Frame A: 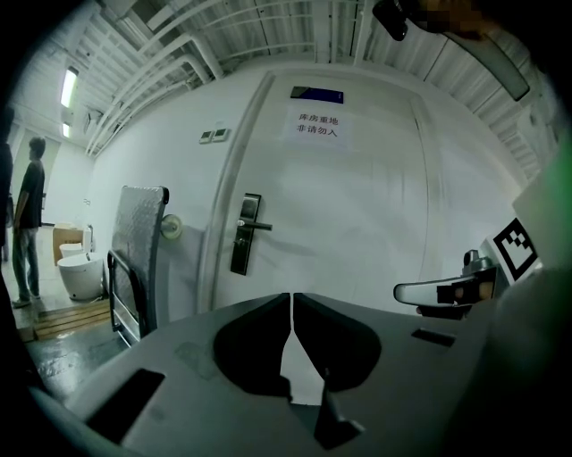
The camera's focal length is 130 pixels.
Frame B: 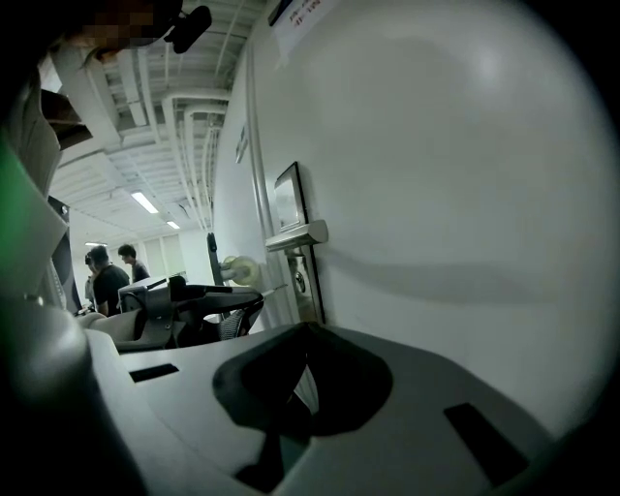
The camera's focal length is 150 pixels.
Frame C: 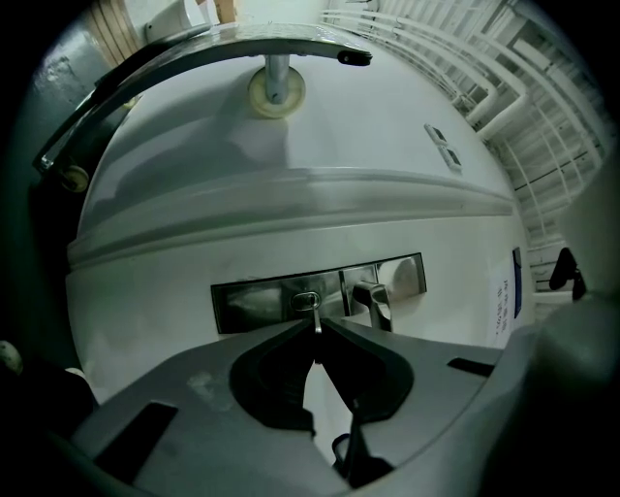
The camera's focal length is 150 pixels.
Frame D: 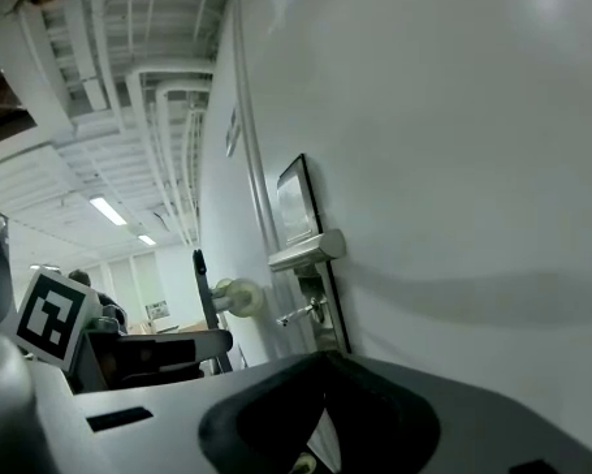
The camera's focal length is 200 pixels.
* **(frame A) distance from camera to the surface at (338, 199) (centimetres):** 48.1
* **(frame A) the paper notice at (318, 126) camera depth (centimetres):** 51.2
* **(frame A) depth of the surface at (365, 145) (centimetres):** 48.5
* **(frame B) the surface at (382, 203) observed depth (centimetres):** 12.9
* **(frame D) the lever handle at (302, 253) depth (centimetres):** 15.3
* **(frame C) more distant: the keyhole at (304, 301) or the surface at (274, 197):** surface at (274, 197)
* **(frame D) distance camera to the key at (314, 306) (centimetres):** 25.4
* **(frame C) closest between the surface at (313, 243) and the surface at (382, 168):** surface at (313, 243)
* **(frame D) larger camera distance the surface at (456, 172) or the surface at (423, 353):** surface at (423, 353)
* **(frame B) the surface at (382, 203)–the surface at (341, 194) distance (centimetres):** 5.2
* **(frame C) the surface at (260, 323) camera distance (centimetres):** 16.7
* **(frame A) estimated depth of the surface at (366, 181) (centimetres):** 47.4
